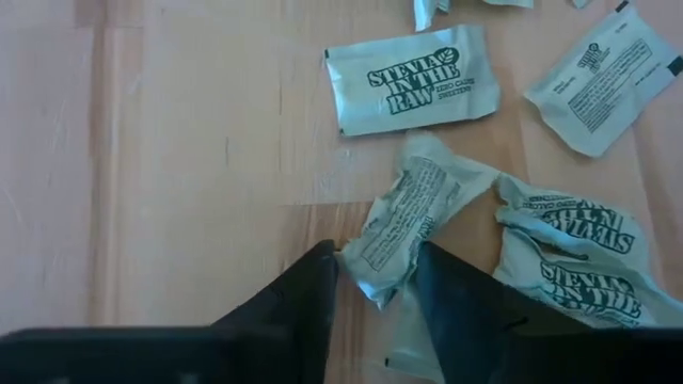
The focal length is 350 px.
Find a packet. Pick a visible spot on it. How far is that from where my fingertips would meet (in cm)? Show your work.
Where the fingertips would meet: at (376, 255), depth ≈ 11.0 cm
Packet: at (620, 67), depth ≈ 12.8 cm
Forward = object depth - fingertip depth = 12.8 - 11.0 = 1.8 cm
Right of the fingertips ≈ 9.3 cm
Down from the fingertips ≈ -6.7 cm
Total distance = sqrt(forward^2 + right^2 + down^2) = sqrt(1.8^2 + 9.3^2 + (-6.7)^2) = 11.6 cm
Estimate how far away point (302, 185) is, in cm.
11.2
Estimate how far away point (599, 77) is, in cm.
12.7
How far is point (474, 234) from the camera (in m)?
0.114
